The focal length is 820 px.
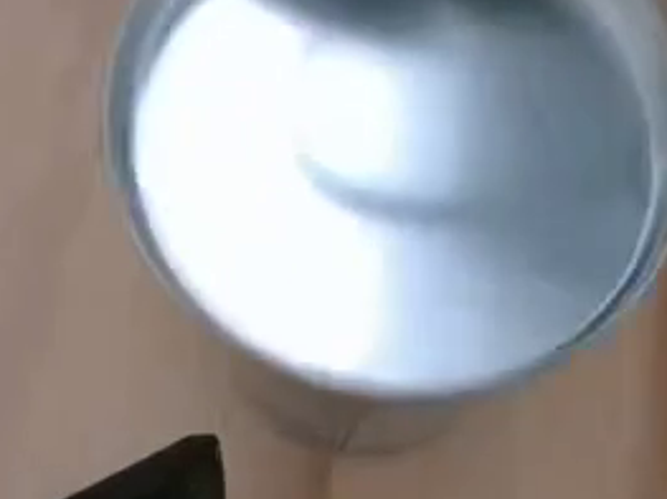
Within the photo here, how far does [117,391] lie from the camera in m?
0.179

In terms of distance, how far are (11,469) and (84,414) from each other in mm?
18

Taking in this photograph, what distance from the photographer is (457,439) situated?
176mm

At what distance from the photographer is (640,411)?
178 mm

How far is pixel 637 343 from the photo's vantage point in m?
0.183

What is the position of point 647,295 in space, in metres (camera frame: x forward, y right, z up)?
(0.187, 0.075, -0.011)

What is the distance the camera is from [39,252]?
188mm

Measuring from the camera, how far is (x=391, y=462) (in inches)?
6.88

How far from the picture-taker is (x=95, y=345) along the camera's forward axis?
0.182 meters

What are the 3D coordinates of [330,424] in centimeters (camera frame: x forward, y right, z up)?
(17.8, 0.0, -3.8)

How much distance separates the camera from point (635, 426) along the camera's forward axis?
177 mm

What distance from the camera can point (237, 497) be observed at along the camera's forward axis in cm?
17.3

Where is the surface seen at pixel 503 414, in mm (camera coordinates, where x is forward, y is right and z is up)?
(178, 38, -37)
